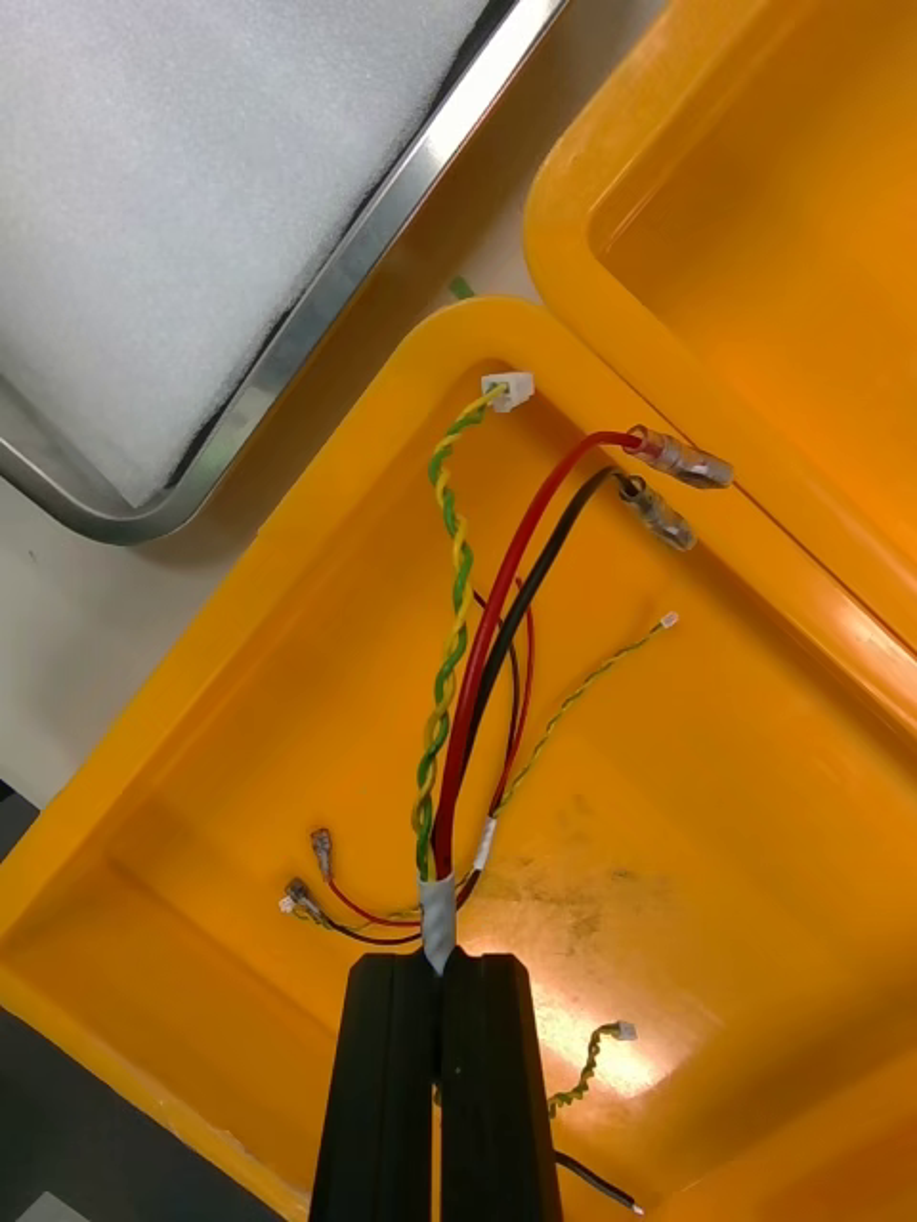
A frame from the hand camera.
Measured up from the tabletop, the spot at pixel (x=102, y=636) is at 0.0 centimetres.
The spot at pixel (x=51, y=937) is 4.7 centimetres above the tabletop.
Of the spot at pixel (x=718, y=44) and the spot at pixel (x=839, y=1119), the spot at pixel (x=718, y=44) is higher.
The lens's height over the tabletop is 26.1 centimetres.
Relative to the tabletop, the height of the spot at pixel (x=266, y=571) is 6.8 centimetres.
